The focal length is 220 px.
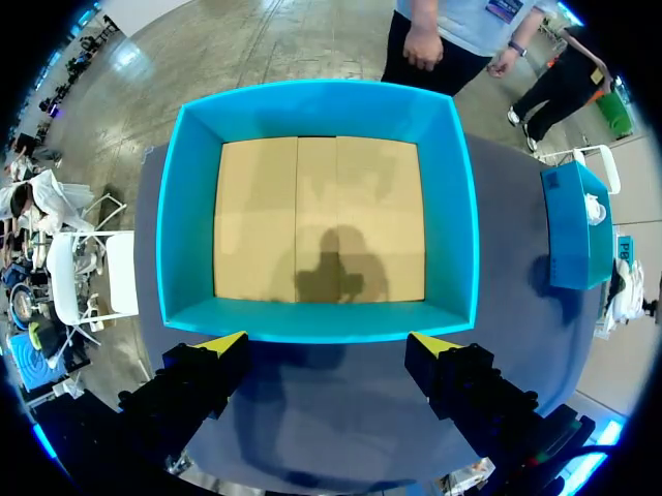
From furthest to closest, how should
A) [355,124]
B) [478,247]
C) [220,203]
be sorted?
1. [220,203]
2. [355,124]
3. [478,247]

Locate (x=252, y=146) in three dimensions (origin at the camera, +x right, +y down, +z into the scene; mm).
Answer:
(-134, -188, 336)

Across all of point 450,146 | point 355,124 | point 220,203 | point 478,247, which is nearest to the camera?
point 478,247

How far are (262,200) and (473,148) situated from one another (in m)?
0.432

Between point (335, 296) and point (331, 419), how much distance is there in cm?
26.3

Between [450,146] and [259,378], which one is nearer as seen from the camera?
[450,146]

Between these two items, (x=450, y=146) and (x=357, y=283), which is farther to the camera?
(x=357, y=283)

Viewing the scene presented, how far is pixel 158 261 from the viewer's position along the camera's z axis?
20.2 cm

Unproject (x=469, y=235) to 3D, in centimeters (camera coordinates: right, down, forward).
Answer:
(16.0, -2.1, 21.3)

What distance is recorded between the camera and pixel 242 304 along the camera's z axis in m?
0.307

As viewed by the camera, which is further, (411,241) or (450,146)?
(411,241)

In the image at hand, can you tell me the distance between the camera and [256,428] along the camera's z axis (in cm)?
34.2

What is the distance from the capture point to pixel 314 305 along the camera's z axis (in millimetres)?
322

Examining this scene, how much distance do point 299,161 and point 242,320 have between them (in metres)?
0.258

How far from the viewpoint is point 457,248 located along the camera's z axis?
0.239 meters

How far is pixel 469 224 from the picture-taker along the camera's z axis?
0.211 m

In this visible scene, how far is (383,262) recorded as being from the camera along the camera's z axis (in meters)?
0.338

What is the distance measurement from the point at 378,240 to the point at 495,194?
0.288 metres

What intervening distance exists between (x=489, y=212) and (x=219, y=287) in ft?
1.723

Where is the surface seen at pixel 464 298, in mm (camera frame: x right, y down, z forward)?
(160, 53, 218)

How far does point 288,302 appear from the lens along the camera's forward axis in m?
0.335

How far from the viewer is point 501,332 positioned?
34.6 centimetres

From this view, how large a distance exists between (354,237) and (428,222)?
4.85 inches
